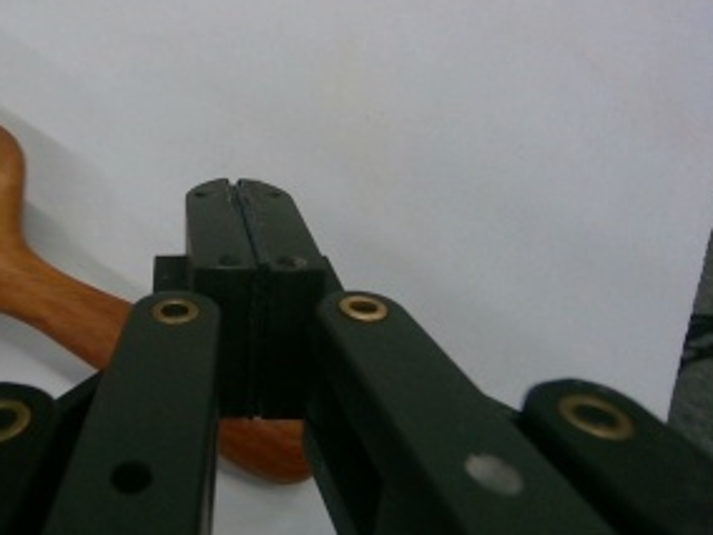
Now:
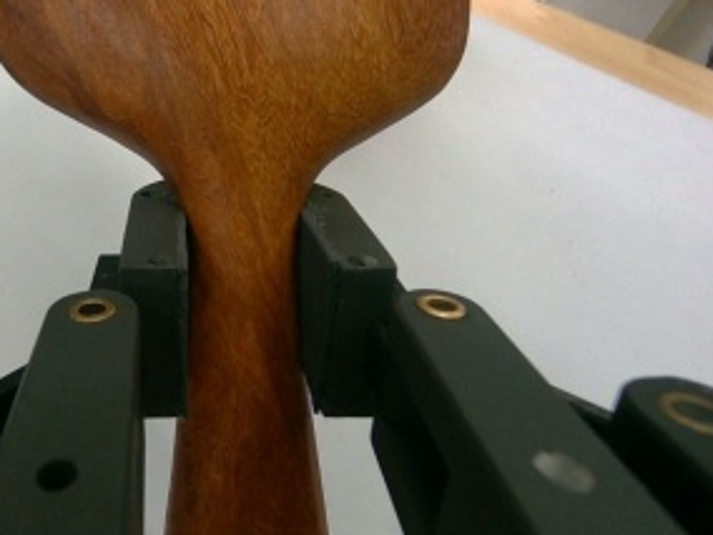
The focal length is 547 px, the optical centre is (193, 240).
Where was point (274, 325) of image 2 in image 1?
moved
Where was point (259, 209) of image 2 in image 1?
moved
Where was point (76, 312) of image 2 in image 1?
on the gripper
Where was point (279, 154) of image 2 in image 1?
moved
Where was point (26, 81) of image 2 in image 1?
moved
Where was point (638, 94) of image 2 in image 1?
out of view
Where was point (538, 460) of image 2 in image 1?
on the gripper
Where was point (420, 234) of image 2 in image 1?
out of view
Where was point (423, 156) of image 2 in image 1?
out of view
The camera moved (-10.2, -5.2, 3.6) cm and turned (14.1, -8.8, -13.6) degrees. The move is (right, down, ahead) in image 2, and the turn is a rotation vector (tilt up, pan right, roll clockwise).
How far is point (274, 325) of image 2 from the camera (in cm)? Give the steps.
Match in image 1: it moved, so can't triangulate
Estimated depth ≈ 9.4 cm
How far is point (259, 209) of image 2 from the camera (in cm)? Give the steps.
Match in image 1: it moved, so can't triangulate
Estimated depth ≈ 9.5 cm
